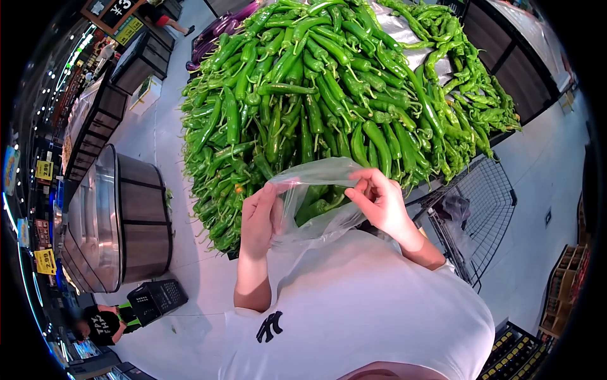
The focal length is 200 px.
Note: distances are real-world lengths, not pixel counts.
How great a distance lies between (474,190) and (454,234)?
425mm

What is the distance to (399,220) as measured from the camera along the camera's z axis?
0.931ft

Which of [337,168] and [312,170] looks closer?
[312,170]

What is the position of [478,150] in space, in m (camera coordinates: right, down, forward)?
(0.702, -0.150, 0.519)

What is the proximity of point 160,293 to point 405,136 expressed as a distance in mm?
2238

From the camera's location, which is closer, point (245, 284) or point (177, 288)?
point (245, 284)

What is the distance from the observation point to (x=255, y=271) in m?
0.314

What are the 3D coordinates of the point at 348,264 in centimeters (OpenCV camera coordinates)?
(8.7, 14.2, 33.5)

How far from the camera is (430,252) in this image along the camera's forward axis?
33.8 centimetres

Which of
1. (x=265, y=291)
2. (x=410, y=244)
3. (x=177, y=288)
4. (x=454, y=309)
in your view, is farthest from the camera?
(x=177, y=288)

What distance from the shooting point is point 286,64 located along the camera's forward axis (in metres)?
0.431

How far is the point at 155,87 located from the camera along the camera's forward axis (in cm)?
227.0

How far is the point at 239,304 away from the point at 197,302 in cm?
181.6

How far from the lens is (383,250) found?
346mm

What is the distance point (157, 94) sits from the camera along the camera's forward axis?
90.21 inches

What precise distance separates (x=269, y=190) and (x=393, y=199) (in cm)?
18.9

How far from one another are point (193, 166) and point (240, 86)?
30.4cm

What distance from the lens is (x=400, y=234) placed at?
0.291 metres

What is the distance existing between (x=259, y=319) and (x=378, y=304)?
217 millimetres

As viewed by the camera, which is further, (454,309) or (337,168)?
(337,168)

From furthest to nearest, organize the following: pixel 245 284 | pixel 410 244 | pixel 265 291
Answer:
pixel 265 291
pixel 245 284
pixel 410 244

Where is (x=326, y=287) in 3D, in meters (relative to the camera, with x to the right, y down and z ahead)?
(0.041, 0.161, 0.286)

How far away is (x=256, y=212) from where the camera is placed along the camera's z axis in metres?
0.274
